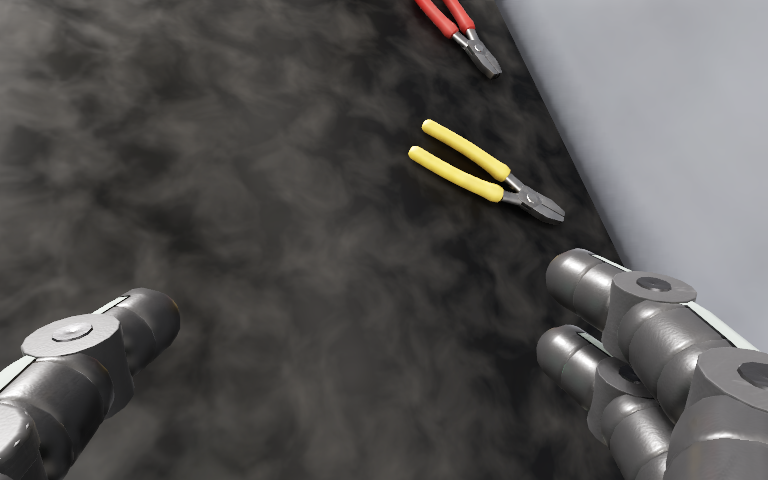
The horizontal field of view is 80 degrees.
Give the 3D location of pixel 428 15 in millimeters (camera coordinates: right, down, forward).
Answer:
(54, -270, 552)

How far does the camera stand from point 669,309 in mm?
89

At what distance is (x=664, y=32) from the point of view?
1.440 ft

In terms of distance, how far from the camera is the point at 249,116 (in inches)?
16.13

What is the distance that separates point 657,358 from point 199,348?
29.7cm

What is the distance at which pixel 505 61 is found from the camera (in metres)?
0.57

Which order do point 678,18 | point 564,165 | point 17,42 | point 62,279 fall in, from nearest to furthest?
1. point 62,279
2. point 17,42
3. point 678,18
4. point 564,165

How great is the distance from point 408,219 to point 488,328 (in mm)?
120

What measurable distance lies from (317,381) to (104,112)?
0.886ft

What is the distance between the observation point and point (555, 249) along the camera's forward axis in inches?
18.36

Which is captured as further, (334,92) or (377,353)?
(334,92)

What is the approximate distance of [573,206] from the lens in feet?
1.65

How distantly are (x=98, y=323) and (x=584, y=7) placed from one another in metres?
0.58

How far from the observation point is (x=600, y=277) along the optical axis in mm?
107

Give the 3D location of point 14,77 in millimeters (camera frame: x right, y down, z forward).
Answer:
(-284, -125, 352)

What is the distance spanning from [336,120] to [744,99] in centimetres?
35.3

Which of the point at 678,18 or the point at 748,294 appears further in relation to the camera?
the point at 678,18

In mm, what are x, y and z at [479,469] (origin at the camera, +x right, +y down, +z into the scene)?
(72, 173, 345)

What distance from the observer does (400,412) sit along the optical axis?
343 mm

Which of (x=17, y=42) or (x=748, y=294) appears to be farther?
(x=748, y=294)

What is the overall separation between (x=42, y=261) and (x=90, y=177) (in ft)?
0.23

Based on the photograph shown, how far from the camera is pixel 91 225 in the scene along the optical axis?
0.33 meters

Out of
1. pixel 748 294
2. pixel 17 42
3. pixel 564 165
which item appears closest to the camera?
pixel 17 42
